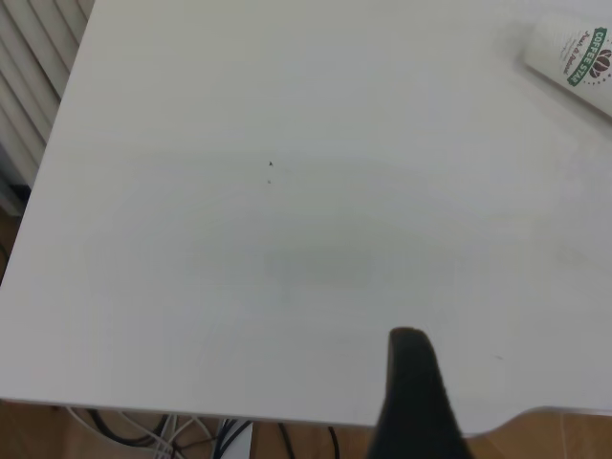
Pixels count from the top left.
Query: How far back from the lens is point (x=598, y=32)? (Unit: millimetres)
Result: 510 mm
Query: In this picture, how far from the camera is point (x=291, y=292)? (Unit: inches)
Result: 20.0 in
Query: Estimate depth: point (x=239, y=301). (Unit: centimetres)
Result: 50.5 cm
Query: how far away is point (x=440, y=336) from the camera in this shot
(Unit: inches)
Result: 19.2 in
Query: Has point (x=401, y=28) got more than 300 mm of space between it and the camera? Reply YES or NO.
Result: YES
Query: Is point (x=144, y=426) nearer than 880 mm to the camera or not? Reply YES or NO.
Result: NO
